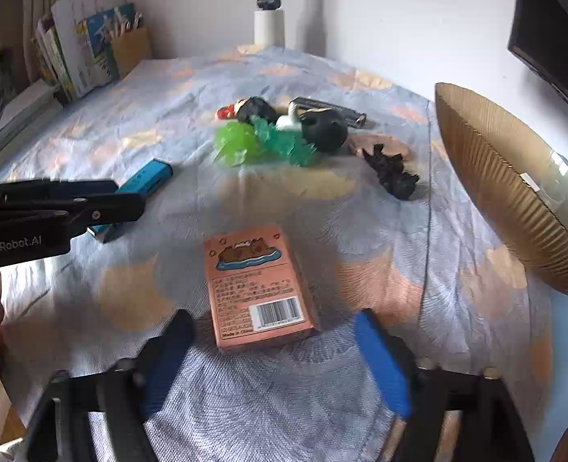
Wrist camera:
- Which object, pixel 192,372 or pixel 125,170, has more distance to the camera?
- I'd go with pixel 125,170.
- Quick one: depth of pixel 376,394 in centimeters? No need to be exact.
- It's 9 centimeters away.
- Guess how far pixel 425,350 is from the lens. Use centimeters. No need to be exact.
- Close to 11 centimeters.
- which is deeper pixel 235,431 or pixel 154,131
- It's pixel 154,131.
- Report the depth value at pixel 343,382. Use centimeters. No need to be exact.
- It's 10 centimeters away.
